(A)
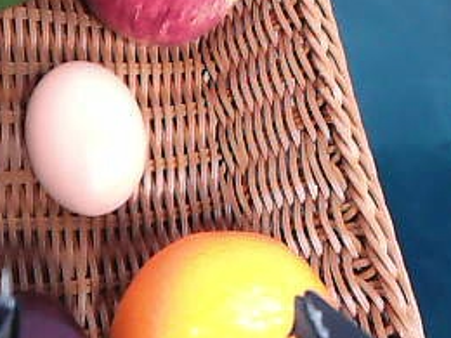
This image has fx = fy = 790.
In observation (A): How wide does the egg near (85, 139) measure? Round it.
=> 0.04m
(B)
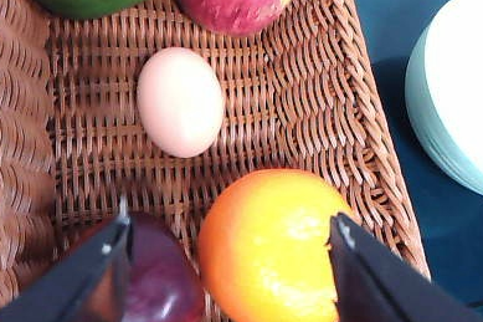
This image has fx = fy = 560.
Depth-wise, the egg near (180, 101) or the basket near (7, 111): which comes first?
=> the basket
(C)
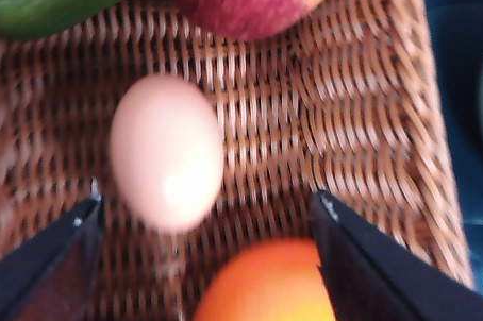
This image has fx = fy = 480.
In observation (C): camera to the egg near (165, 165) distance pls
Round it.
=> 0.18m
